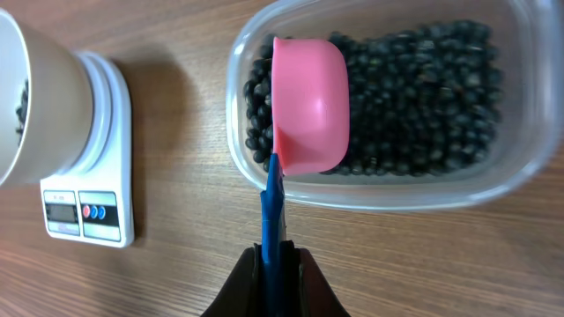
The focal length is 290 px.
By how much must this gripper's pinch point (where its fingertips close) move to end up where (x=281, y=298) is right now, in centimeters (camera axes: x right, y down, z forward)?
(0.1, 0.2, -2.1)

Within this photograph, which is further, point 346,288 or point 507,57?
point 346,288

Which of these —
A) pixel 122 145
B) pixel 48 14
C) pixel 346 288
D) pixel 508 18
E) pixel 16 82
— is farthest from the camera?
pixel 48 14

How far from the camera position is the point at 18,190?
423mm

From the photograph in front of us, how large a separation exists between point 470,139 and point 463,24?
63 millimetres

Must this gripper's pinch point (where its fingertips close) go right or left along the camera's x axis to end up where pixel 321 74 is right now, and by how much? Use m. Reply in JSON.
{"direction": "right", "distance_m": 0.018}

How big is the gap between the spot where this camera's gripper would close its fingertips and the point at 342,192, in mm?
68

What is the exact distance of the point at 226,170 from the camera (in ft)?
0.874

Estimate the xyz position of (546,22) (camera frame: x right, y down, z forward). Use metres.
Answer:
(0.108, -0.055, 0.114)

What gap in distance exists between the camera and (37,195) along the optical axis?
1.316 feet

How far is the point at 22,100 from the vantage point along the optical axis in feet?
1.073

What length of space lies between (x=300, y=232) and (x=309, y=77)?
0.485 feet

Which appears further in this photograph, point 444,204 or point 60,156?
point 60,156

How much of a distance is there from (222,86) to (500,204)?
0.235 m

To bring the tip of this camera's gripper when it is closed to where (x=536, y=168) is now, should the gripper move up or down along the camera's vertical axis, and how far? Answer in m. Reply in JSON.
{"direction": "up", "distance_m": 0.030}

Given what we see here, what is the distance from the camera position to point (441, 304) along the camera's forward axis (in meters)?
0.191

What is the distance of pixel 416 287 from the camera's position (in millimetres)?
198

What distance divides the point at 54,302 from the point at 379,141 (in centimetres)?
46.7

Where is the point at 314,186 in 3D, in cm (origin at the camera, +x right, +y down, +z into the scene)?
(2.0, 1.6, 16.4)

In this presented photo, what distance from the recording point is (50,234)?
1.178ft

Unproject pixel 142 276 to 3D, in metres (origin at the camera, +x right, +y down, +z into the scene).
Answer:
(-0.150, 0.130, 0.311)

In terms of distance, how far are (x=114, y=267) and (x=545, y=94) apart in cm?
40.1

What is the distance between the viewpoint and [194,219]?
282 mm

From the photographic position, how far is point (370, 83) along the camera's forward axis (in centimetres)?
18.5

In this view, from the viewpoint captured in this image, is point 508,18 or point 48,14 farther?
point 48,14

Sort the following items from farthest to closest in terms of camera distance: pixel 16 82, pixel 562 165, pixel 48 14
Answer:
pixel 48 14 → pixel 16 82 → pixel 562 165

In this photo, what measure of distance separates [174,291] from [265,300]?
0.855 ft
